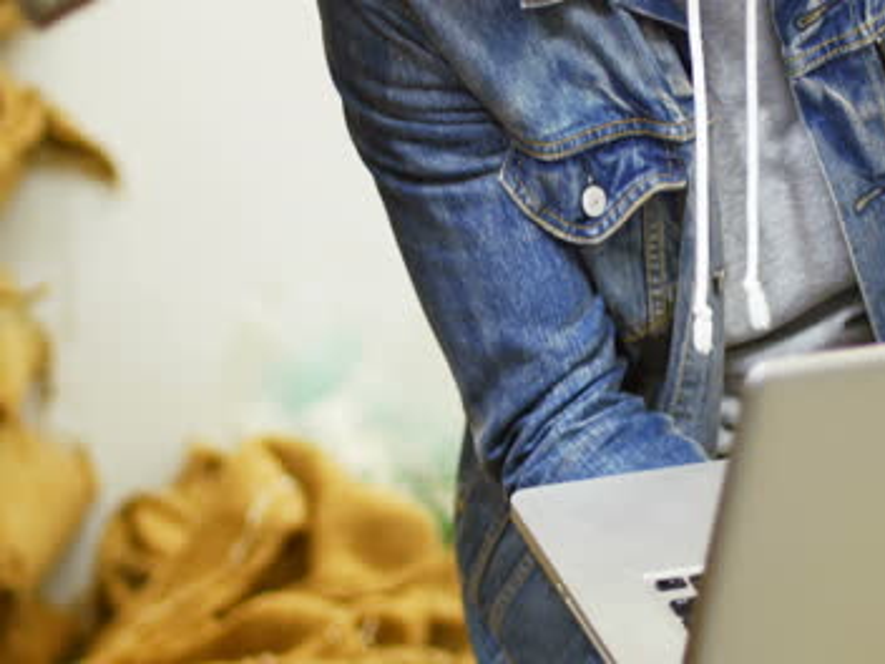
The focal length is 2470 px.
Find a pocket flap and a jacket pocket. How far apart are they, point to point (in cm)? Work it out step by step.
Pocket flap: at (592, 184), depth ≈ 173.9 cm
Jacket pocket: at (612, 220), depth ≈ 174.3 cm
Offset across the image ≈ 2.8 cm
Depth offset = 174.3 − 173.9 = 0.4 cm
Straight-line distance = √(offset across the image² + depth offset²) = √(2.8² + 0.4²) = 2.8 cm
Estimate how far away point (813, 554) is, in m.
1.321
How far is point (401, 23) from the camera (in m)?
1.688
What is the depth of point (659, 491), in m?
1.589
